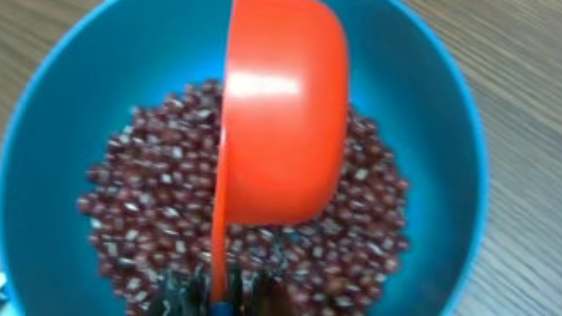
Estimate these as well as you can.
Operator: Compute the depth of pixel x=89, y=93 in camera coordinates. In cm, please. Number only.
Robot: 22.6
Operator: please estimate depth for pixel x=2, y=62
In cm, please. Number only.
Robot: 33.1
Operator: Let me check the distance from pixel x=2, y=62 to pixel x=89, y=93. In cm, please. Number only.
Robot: 14.5
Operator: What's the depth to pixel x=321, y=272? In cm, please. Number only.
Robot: 21.8
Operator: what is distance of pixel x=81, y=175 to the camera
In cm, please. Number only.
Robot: 23.0
